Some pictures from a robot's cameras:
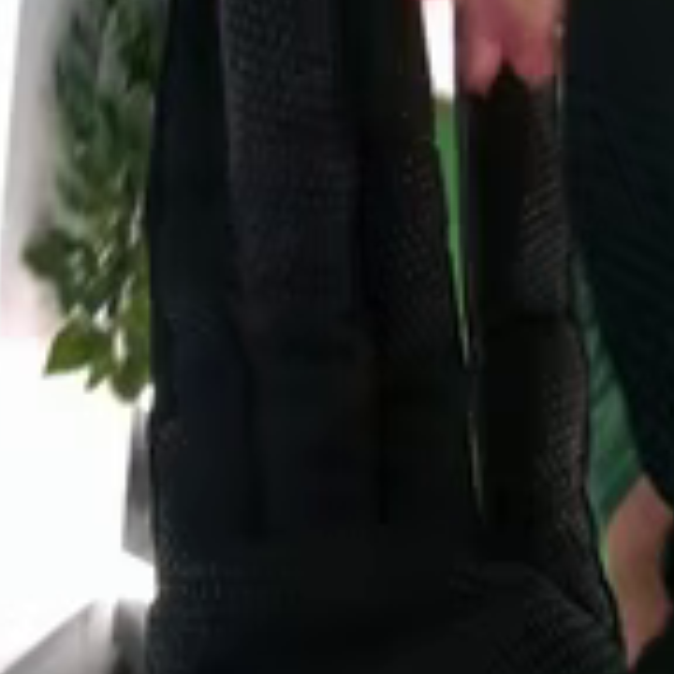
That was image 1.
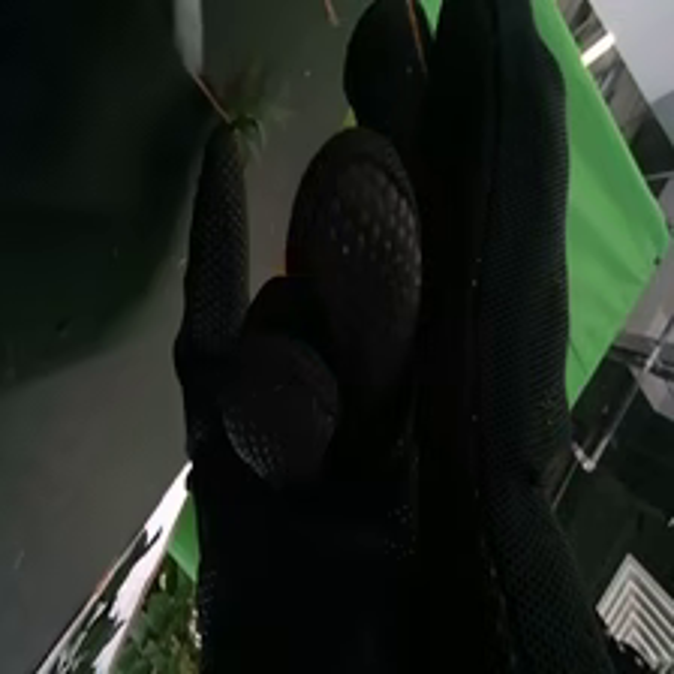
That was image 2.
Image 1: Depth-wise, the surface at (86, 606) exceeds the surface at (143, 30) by 0.54 m.
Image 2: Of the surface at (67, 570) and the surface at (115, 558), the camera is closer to the surface at (67, 570).
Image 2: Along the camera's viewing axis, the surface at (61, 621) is 0.20 m out.
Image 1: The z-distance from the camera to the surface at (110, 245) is 2.50 m.
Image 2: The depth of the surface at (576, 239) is 1.22 m.
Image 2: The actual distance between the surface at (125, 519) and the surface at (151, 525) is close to 0.09 m.
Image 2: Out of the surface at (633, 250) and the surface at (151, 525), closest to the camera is the surface at (151, 525).
